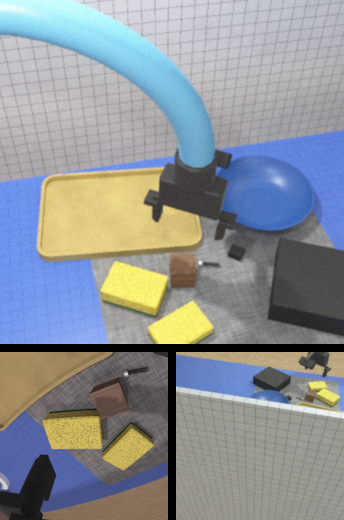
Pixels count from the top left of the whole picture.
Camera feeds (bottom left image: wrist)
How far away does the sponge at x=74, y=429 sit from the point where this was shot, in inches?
About 8.7 inches.
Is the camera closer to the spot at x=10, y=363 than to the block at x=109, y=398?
no
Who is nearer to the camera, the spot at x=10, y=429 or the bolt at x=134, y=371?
The bolt at x=134, y=371 is the nearer one.
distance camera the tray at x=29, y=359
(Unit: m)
Its depth is about 0.197 meters.
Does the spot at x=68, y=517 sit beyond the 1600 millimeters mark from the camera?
yes
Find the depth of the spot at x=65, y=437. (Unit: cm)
I'd estimate 23.3 centimeters.
